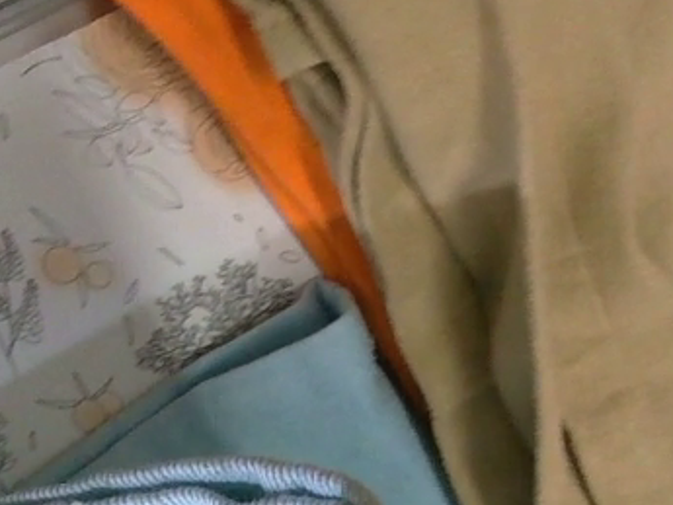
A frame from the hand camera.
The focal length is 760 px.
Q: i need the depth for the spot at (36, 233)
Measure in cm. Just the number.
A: 22.7
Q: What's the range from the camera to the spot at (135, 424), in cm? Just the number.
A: 24.1
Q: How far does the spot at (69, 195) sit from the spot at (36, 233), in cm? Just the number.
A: 1.5
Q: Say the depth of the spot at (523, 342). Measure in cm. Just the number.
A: 20.3
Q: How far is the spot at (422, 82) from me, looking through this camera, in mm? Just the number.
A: 182
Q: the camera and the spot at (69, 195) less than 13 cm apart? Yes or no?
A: no
